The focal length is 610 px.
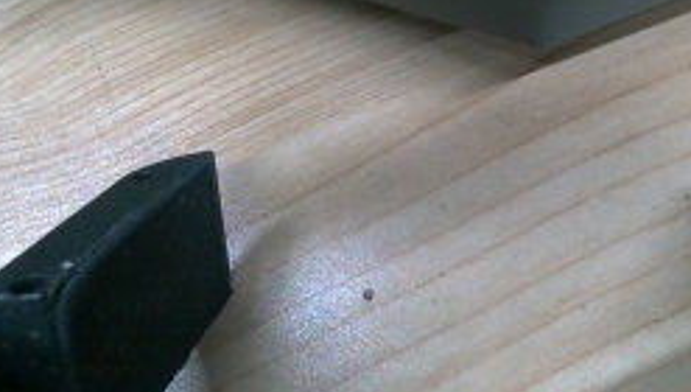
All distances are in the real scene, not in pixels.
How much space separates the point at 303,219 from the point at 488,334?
4.6 centimetres

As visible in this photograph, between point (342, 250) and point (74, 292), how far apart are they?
2.74 inches

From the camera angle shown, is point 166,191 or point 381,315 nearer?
point 166,191

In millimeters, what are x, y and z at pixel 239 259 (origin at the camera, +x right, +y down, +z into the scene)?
(-21, 13, 131)

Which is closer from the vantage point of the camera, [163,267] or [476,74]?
[163,267]

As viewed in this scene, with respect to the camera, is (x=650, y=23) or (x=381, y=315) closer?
(x=381, y=315)

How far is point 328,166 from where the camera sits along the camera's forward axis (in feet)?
0.461

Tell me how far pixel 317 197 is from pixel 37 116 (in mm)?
70

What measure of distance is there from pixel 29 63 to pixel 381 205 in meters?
0.095

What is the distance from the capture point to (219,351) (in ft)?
0.389

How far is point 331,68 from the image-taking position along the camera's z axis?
0.493 ft

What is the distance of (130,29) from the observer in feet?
0.532

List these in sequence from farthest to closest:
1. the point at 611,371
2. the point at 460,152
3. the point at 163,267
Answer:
1. the point at 460,152
2. the point at 611,371
3. the point at 163,267

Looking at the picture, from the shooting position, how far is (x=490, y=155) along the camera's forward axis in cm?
13.9

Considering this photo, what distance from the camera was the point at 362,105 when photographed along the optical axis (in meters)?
0.147

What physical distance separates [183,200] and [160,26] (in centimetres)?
9.2

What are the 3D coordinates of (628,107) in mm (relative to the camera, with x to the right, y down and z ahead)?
(69, -21, 140)

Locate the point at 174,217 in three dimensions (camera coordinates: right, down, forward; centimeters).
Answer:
(-2.2, 0.2, 8.3)

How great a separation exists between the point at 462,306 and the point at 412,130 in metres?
0.044

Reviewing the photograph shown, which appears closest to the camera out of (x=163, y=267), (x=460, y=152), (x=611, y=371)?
(x=163, y=267)

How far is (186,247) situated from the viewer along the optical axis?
0.278 ft

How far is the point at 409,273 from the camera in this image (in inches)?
4.98

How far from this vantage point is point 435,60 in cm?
15.0
